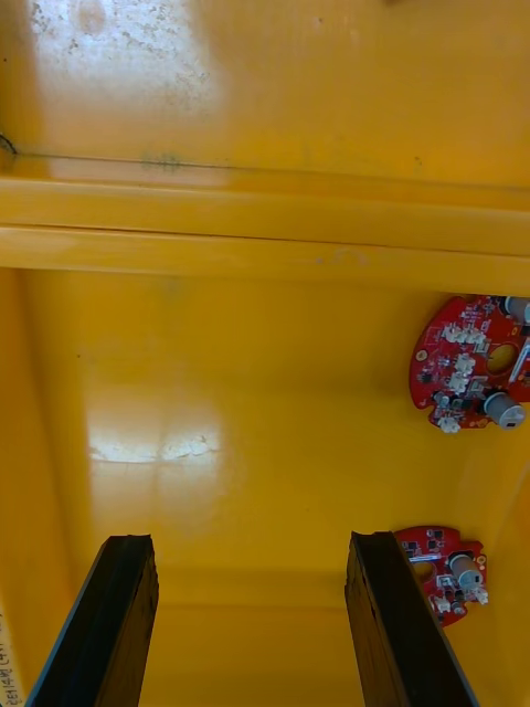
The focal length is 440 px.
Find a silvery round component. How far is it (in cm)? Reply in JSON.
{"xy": [464, 570], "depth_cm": 28.9}
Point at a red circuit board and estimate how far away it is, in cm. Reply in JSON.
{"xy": [460, 333], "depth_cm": 21.7}
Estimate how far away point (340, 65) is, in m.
0.186
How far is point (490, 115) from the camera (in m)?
0.195
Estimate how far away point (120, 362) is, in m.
0.245
